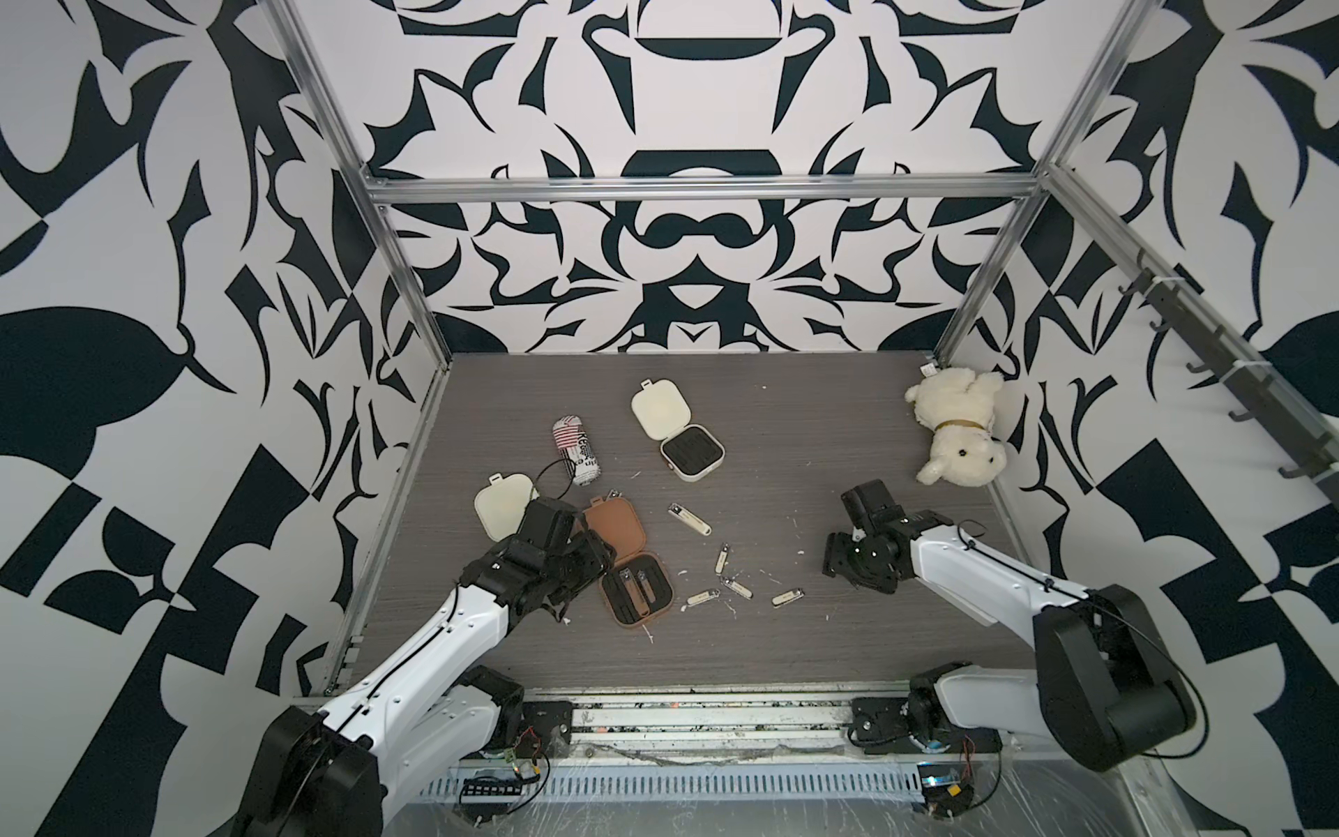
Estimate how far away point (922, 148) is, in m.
0.909
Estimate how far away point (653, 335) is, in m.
1.231
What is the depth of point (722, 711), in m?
0.778
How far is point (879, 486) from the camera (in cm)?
73.9
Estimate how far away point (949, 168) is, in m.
0.941
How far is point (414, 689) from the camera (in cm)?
46.6
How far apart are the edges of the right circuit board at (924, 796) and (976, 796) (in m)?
0.066
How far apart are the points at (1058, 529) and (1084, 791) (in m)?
0.385
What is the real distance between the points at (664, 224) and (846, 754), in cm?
92.2
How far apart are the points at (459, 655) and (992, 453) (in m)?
0.937
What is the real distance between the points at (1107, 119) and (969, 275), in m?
0.345
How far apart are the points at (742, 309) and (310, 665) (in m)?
1.015
